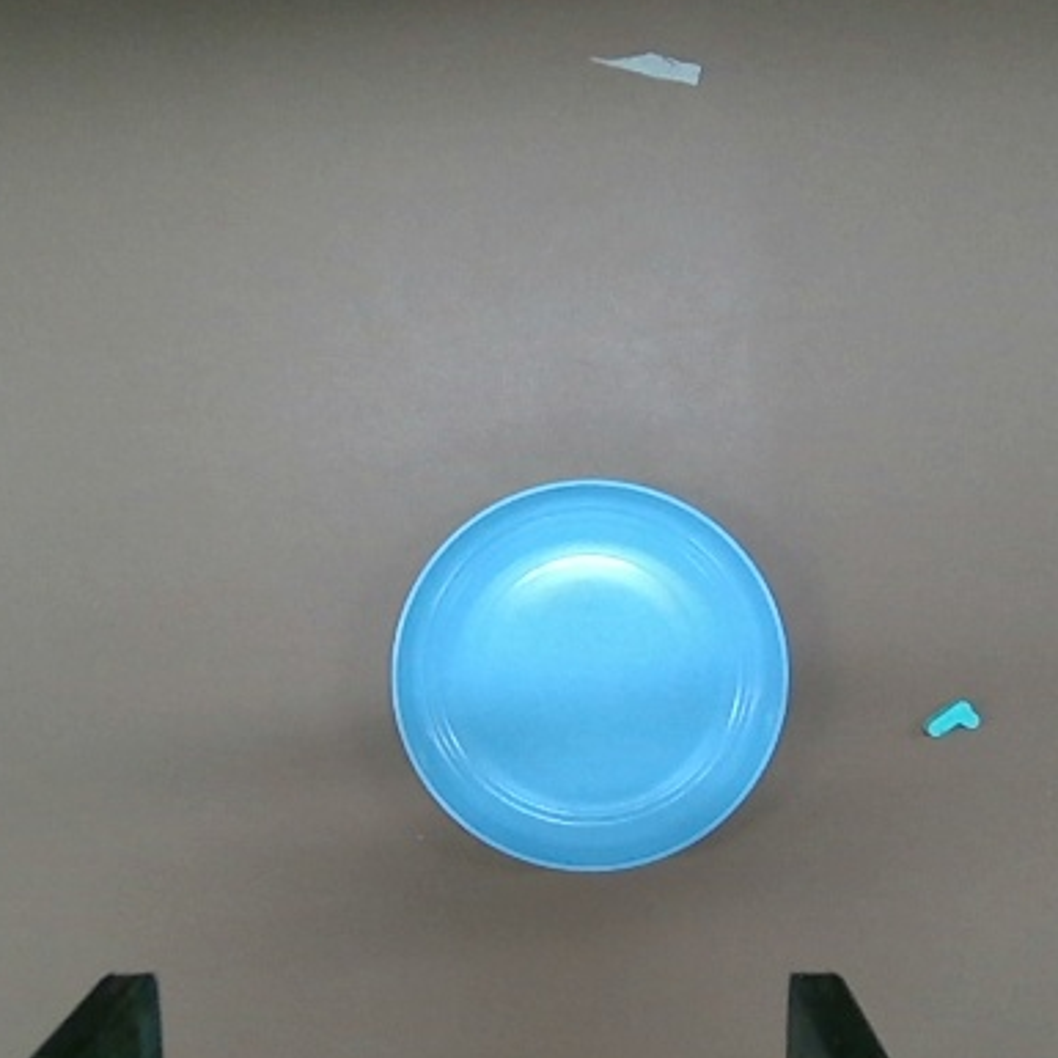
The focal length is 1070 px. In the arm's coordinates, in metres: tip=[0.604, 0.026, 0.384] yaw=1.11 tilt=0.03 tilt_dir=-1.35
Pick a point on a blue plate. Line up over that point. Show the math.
Blue plate: at (592, 677)
Where the gripper would land: (542, 636)
Gap right in the image ≈ 0.025 m
Gap up in the image ≈ -0.021 m
Image right, in the arm's axes = (cos(yaw), sin(yaw)) = (cos(1.11), sin(1.11)) = (0.445, 0.896)
Image up, in the arm's axes = (-sin(yaw), cos(yaw)) = (-0.896, 0.445)
Move = gap right × image right + gap up × image up = 0.025 × (0.445, 0.896) + (-0.021) × (-0.896, 0.445) = (0.030, 0.013) m
New position = tip + move = (0.604, 0.026) + (0.030, 0.013) = (0.634, 0.039) m
Length of the move = √(0.030² + 0.013²) = 0.033 m
Lined up before moving (within 0.02 m)? 0.033 ≥ 0.02, so no
